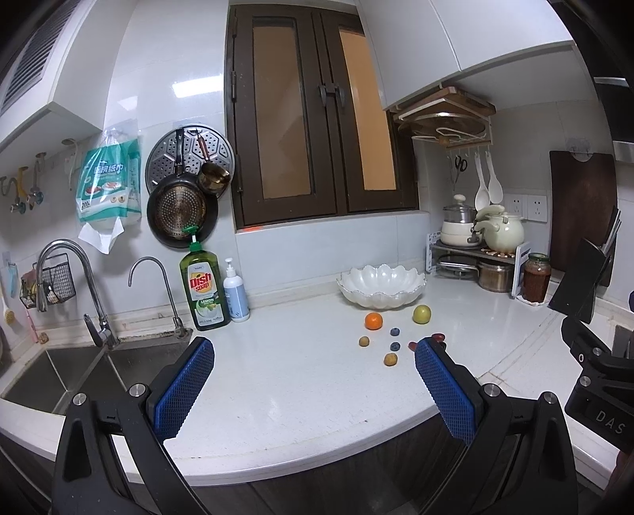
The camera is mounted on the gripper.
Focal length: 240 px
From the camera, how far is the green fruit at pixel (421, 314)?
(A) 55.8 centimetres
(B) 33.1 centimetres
A

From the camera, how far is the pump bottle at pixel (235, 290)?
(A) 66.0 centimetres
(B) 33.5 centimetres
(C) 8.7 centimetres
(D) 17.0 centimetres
A

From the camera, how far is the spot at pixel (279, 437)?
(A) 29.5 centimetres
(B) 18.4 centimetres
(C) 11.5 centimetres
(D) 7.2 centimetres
A

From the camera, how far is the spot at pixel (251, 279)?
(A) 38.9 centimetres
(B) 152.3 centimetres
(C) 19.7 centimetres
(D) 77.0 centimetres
D

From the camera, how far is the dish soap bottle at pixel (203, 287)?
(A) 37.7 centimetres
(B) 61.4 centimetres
B

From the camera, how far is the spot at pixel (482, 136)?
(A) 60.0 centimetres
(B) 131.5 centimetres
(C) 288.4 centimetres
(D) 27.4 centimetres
A

